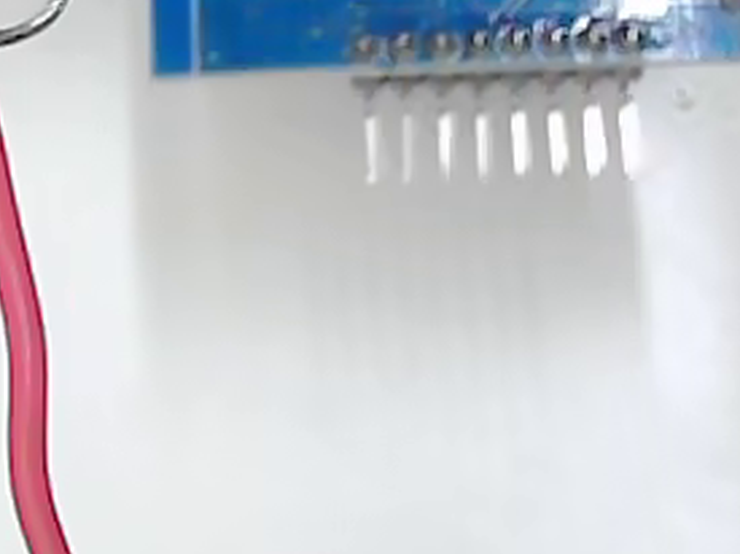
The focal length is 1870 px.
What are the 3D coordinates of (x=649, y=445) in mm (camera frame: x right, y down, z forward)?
(49, 29, 324)

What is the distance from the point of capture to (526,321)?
1.087ft

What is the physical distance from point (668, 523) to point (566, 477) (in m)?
0.02

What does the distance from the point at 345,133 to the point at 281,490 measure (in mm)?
67

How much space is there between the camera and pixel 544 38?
257 millimetres

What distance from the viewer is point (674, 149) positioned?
33.8 centimetres

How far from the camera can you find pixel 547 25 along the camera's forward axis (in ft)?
0.84

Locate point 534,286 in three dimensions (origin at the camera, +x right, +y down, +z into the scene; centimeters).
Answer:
(2.9, 0.2, 33.3)

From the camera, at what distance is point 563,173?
0.34 metres

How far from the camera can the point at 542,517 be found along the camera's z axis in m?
0.32

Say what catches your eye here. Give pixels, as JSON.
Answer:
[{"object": "red wire", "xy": [22, 383]}]

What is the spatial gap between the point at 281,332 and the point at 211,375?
1.5 cm

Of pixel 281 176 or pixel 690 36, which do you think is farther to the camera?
pixel 281 176

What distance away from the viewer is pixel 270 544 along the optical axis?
1.059 ft

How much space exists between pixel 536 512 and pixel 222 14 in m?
0.11

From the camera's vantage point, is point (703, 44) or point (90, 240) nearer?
point (703, 44)

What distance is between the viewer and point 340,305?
334 mm
